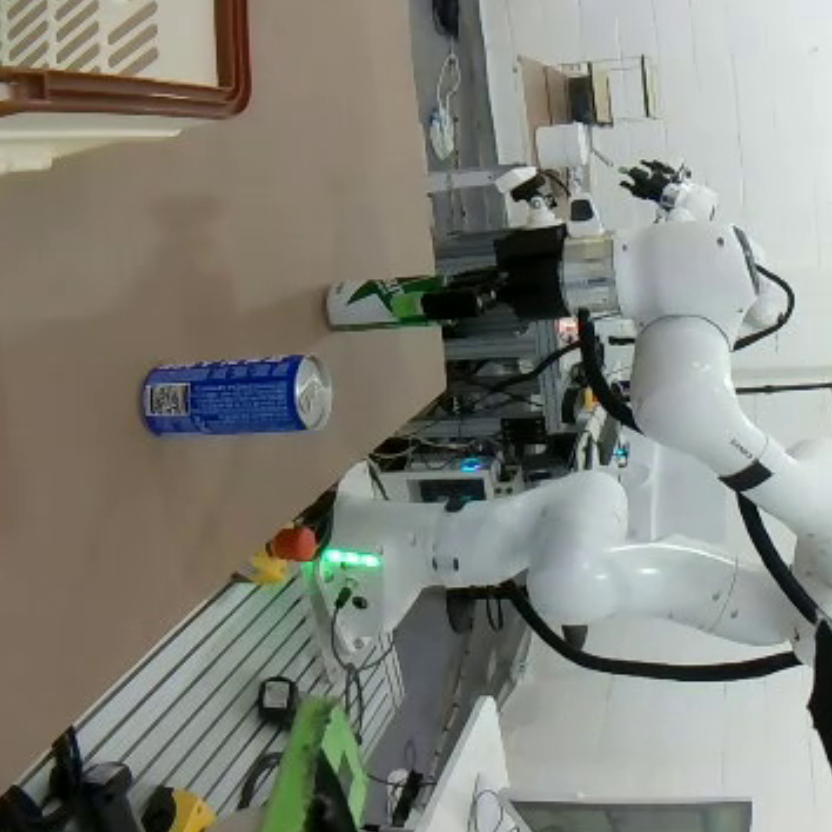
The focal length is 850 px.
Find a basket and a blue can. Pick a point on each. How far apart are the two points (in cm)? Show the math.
Basket: at (22, 88), depth ≈ 21.8 cm
Blue can: at (231, 398), depth ≈ 54.9 cm
Gap in the image plane ≈ 9.2 cm
Depth gap = 54.9 - 21.8 = 33.1 cm
Distance = √(gap in the image plane² + depth gap²) = √(9.2² + 33.1²) = 34.4 cm
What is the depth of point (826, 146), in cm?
392.8
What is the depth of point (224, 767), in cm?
86.4
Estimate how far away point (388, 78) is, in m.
1.016
